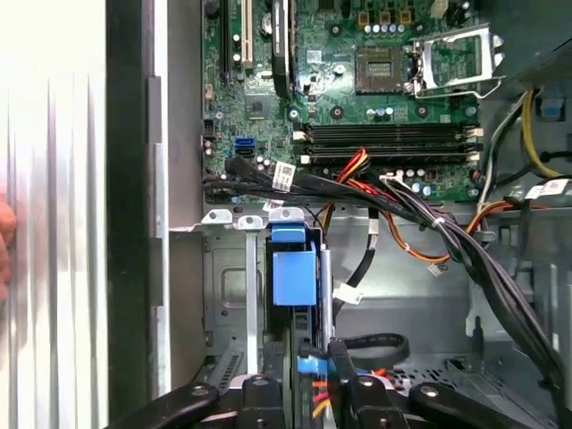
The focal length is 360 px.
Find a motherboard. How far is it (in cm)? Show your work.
Pixel: (308, 79)
Endpoints: (204, 100), (477, 100)
Size in the image = 477 − 204 = 273 px
True size ≈ 24.2 cm
Distance = focal length × true size ÷ size in the image = 360 × 24.2 ÷ 273 = 31.9 cm
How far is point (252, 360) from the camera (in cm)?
17.7
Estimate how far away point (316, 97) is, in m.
0.315
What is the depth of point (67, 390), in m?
0.335
